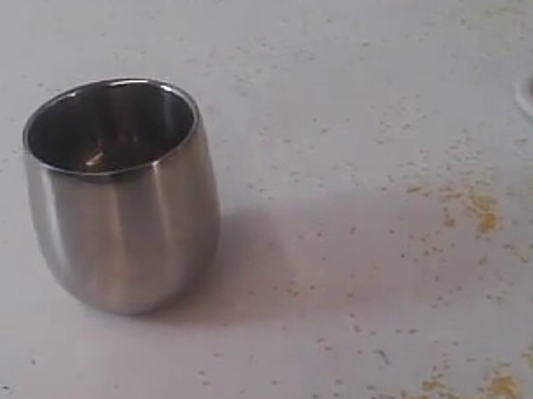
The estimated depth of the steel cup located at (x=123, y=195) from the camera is 12.0 inches.
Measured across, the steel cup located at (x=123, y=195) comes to 2.8 inches.
